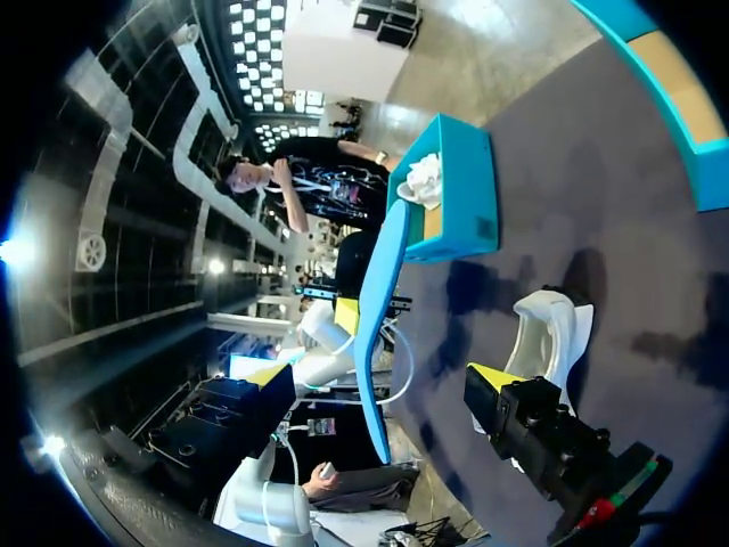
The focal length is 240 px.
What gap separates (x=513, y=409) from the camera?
0.216 ft

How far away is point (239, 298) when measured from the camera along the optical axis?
6565 mm

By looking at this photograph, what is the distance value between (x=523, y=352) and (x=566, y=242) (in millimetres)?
184

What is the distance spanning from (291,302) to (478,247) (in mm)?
6871

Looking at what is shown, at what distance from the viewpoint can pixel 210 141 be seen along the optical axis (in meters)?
4.208

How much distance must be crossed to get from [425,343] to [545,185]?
1.881 ft

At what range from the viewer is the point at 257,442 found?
2.40 inches

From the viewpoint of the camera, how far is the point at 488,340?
1.511 ft

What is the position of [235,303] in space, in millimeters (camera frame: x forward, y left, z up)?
(6450, 4517, -727)

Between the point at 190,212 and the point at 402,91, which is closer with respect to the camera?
the point at 402,91

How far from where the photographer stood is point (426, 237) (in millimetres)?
784

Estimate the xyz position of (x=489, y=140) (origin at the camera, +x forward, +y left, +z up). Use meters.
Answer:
(0.459, -0.259, 0.333)

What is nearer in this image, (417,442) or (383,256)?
(383,256)

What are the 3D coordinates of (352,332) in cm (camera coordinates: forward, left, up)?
(20.7, 2.5, -4.6)

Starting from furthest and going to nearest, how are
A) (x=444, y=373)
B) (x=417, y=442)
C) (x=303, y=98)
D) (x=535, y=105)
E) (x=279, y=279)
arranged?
1. (x=279, y=279)
2. (x=303, y=98)
3. (x=417, y=442)
4. (x=444, y=373)
5. (x=535, y=105)

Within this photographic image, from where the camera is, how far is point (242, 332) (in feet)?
18.668

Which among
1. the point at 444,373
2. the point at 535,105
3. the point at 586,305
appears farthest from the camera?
the point at 444,373

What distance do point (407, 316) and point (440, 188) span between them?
0.494m

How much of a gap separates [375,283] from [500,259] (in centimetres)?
35.8

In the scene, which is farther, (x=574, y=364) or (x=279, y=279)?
(x=279, y=279)

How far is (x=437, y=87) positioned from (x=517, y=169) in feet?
9.895

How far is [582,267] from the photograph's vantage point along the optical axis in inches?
10.18

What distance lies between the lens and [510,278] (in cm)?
41.3
